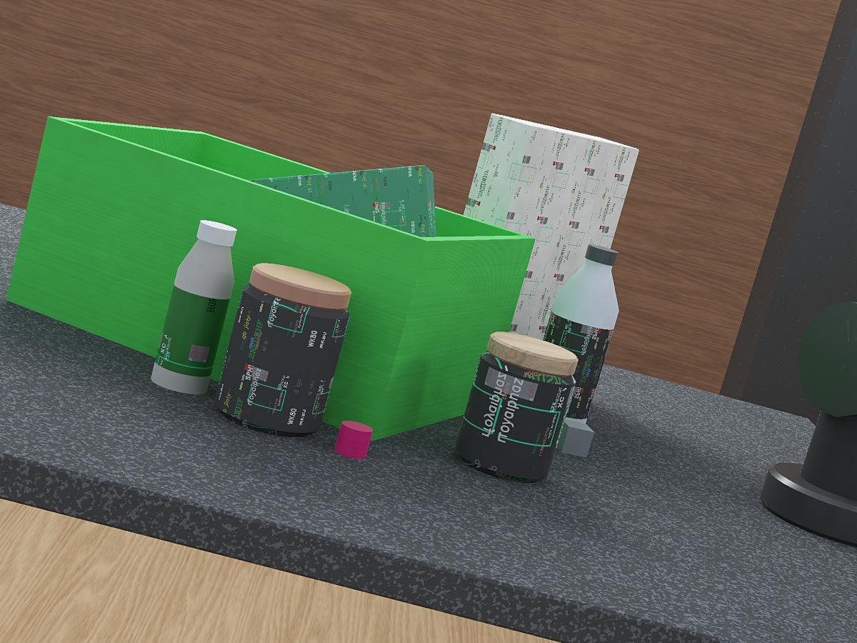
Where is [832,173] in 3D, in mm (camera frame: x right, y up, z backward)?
(653, 240, -2614)

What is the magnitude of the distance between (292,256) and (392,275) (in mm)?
92

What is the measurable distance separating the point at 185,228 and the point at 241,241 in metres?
0.055

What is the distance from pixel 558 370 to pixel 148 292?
0.365 m

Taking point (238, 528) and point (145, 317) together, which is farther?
point (145, 317)

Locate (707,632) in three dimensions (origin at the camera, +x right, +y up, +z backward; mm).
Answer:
(184, -205, -1067)

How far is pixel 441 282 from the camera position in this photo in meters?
1.347

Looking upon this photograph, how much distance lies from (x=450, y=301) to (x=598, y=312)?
0.201 m

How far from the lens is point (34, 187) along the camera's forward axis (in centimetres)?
143.6

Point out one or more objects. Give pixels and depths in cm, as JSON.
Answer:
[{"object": "cube", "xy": [575, 439], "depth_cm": 145.8}, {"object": "jar", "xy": [516, 408], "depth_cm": 129.5}]

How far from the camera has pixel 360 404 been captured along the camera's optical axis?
52.02 inches

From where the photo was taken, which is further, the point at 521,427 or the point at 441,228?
the point at 441,228

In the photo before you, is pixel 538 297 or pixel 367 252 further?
pixel 538 297

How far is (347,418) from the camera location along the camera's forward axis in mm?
1327

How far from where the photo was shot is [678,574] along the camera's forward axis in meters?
1.180

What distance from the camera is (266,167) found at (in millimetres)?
1626

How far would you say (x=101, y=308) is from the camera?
1415mm

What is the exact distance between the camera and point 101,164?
1.407m
